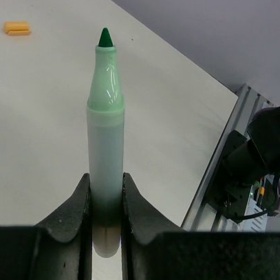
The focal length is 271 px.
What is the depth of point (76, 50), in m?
0.513
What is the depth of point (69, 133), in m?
0.404
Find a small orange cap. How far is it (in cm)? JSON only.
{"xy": [17, 28], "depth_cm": 46.6}
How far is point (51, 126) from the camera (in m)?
0.399
